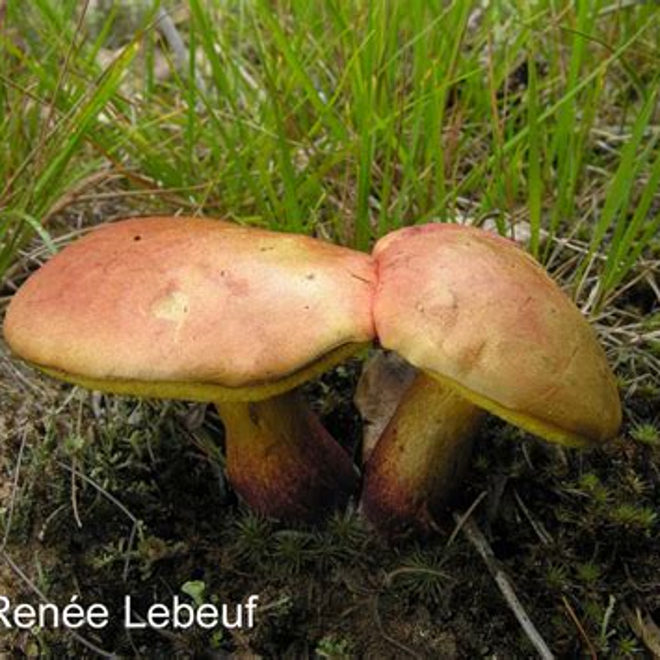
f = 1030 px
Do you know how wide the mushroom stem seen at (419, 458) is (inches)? Something like 1.0 inches.
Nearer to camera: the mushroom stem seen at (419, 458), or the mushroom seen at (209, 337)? Closer: the mushroom
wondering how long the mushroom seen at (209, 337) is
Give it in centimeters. Around 8.9 centimeters, longest side.
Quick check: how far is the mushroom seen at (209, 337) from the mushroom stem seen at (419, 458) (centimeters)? My estimate is 8.7 centimeters.
